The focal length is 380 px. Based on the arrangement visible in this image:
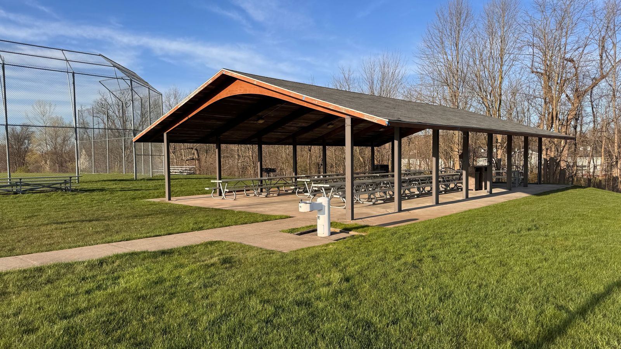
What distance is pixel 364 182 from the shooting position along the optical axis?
11336 mm

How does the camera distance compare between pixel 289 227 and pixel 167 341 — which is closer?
pixel 167 341

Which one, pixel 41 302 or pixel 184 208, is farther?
pixel 184 208

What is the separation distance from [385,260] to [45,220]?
8.01 m

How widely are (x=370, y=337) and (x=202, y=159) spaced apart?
33.4 m

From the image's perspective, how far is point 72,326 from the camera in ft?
10.3

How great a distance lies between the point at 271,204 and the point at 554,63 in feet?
68.1

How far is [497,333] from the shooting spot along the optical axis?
2.97 m

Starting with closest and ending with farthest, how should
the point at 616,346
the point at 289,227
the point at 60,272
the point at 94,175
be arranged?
1. the point at 616,346
2. the point at 60,272
3. the point at 289,227
4. the point at 94,175

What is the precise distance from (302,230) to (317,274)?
9.32 feet

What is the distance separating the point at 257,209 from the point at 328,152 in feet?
58.0

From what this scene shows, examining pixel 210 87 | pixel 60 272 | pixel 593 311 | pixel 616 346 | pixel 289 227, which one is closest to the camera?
pixel 616 346

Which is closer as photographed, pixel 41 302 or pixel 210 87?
pixel 41 302

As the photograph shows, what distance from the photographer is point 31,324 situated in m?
3.17

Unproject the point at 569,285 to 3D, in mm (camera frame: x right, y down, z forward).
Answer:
(2683, 1158, 3982)

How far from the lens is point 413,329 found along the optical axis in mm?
3041

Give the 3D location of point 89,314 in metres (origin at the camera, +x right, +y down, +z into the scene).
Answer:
(-1.94, 1.23, 3.37)

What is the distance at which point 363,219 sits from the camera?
8703 millimetres

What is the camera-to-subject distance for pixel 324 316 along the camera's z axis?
331 centimetres

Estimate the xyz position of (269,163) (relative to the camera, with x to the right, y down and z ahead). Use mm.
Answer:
(-3204, -843, 30328)

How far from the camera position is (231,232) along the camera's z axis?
734cm

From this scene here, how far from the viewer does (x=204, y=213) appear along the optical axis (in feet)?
32.7

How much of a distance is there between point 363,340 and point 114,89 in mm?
23848
